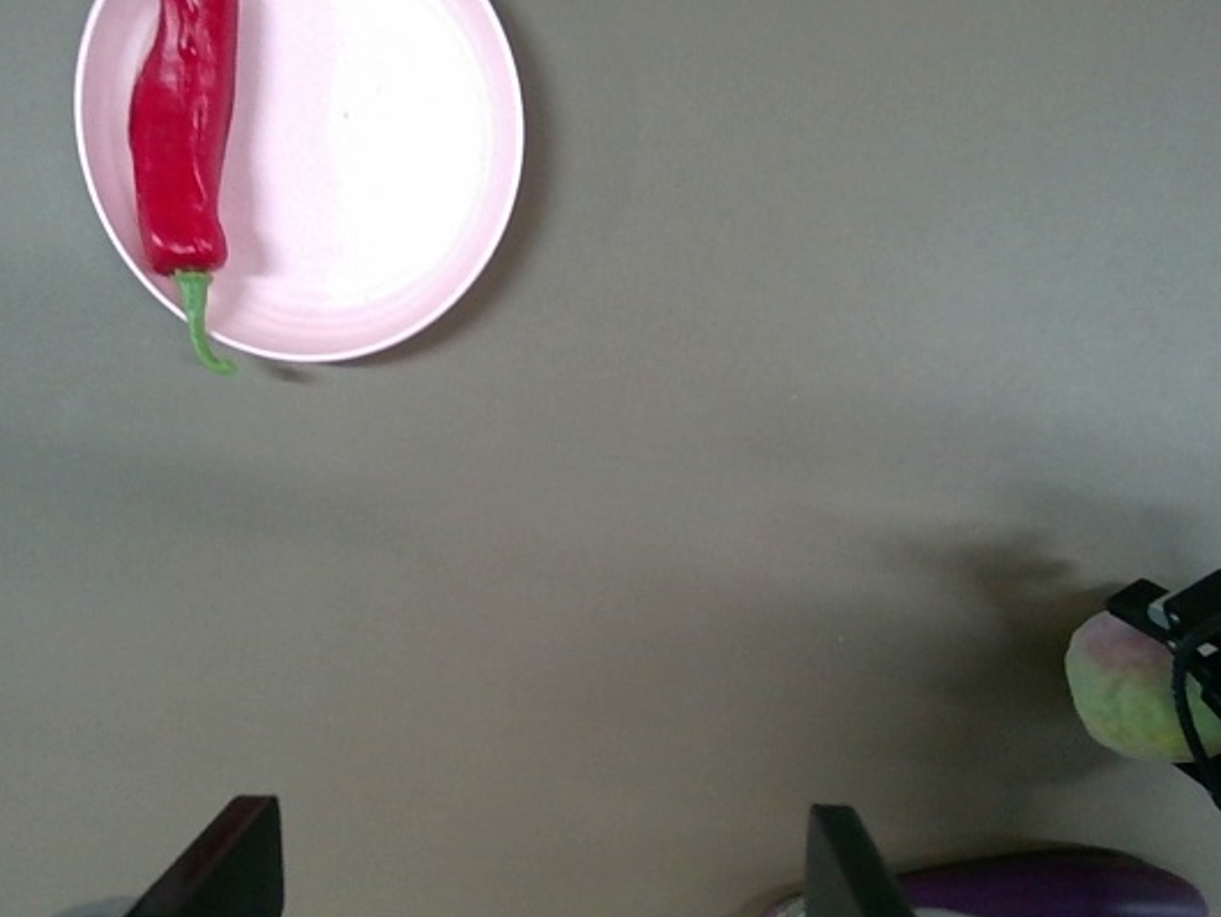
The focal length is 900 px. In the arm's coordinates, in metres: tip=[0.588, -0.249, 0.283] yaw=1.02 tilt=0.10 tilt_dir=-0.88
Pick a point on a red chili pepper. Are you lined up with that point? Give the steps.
Red chili pepper: pixel (183, 102)
Going straight down, the gripper lands at: (598, 539)
Offset right in the picture ≈ -0.172 m
Offset up in the picture ≈ 0.200 m
Picture right, in the arm's axes = (cos(yaw), sin(yaw)) = (cos(1.02), sin(1.02)) = (0.523, 0.852)
Picture up, in the arm's axes = (-sin(yaw), cos(yaw)) = (-0.852, 0.523)
Move = offset right × picture right + offset up × picture up = -0.172 × (0.523, 0.852) + 0.200 × (-0.852, 0.523) = (-0.260, -0.042) m
Goal = tip + move = (0.588, -0.249) + (-0.260, -0.042) = (0.328, -0.291) m
Length of the move = √((-0.260)² + (-0.042)²) = 0.263 m
Lined up (within 0.02 m)? 0.263 ≥ 0.02, so no
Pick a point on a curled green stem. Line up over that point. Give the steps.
Curled green stem: pixel (192, 282)
Going straight down, the gripper lands at: (598, 539)
Offset right in the picture ≈ -0.176 m
Offset up in the picture ≈ 0.126 m
Picture right, in the arm's axes = (cos(yaw), sin(yaw)) = (cos(1.02), sin(1.02)) = (0.523, 0.852)
Picture up, in the arm's axes = (-sin(yaw), cos(yaw)) = (-0.852, 0.523)
Move = offset right × picture right + offset up × picture up = -0.176 × (0.523, 0.852) + 0.126 × (-0.852, 0.523) = (-0.199, -0.084) m
Goal = tip + move = (0.588, -0.249) + (-0.199, -0.084) = (0.389, -0.333) m
Length of the move = √((-0.199)² + (-0.084)²) = 0.216 m
Lined up before the move (within 0.02 m)? 0.216 ≥ 0.02, so no
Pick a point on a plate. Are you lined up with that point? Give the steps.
Plate: pixel (372, 173)
Going straight down, the gripper lands at: (598, 539)
Offset right in the picture ≈ -0.100 m
Offset up in the picture ≈ 0.174 m
Picture right, in the arm's axes = (cos(yaw), sin(yaw)) = (cos(1.02), sin(1.02)) = (0.523, 0.852)
Picture up, in the arm's axes = (-sin(yaw), cos(yaw)) = (-0.852, 0.523)
Move = offset right × picture right + offset up × picture up = -0.100 × (0.523, 0.852) + 0.174 × (-0.852, 0.523) = (-0.201, 0.006) m
Goal = tip + move = (0.588, -0.249) + (-0.201, 0.006) = (0.387, -0.243) m
Length of the move = √((-0.201)² + 0.006²) = 0.201 m
Lined up (within 0.02 m)? 0.201 ≥ 0.02, so no
